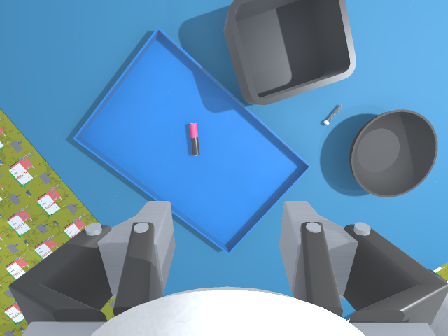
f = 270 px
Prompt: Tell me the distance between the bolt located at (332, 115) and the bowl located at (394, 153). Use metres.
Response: approx. 0.12 m

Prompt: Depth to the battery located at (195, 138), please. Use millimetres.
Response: approx. 370 mm

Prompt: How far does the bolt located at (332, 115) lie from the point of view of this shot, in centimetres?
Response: approx. 38 cm

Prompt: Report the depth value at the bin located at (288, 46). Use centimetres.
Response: approx. 36 cm

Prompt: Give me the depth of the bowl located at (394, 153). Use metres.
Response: approx. 0.41 m

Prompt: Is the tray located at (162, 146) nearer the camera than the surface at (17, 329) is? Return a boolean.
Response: true

